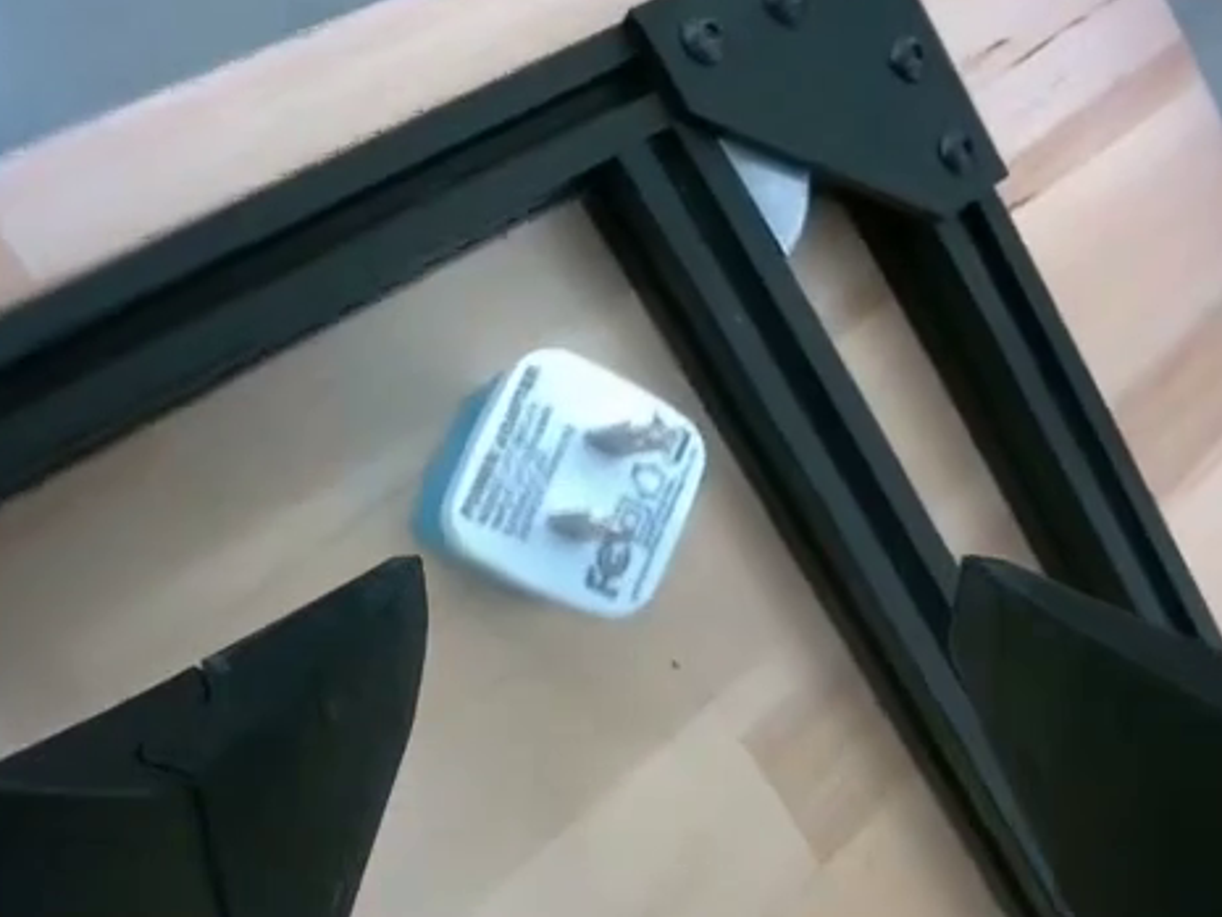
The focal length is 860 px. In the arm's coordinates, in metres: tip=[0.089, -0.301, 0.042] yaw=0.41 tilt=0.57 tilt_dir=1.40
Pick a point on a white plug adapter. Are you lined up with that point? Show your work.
White plug adapter: pixel (563, 482)
Where the gripper would land: (673, 595)
Offset right in the image ~ -0.016 m
Offset up in the image ~ 0.016 m
Image right, in the arm's axes = (cos(yaw), sin(yaw)) = (cos(0.41), sin(0.41)) = (0.917, 0.399)
Image up, in the arm's axes = (-sin(yaw), cos(yaw)) = (-0.399, 0.917)
Move = offset right * image right + offset up * image up = -0.016 * (0.917, 0.399) + 0.016 * (-0.399, 0.917) = (-0.021, 0.008) m
New position = tip + move = (0.089, -0.301) + (-0.021, 0.008) = (0.068, -0.293) m
Length of the move = sqrt((-0.021)**2 + 0.008**2) = 0.022 m
Lined up (within 0.02 m)? 0.022 >= 0.02, so no
